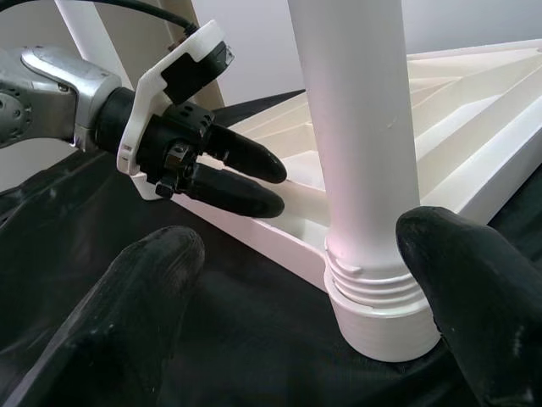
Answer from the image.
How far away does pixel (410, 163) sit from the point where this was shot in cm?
13.5 centimeters
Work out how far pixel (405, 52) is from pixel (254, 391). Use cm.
17.0 centimeters
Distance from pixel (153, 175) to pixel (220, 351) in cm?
11.8 centimeters
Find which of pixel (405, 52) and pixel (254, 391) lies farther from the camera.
pixel (254, 391)
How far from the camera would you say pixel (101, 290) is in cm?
6.5 centimeters
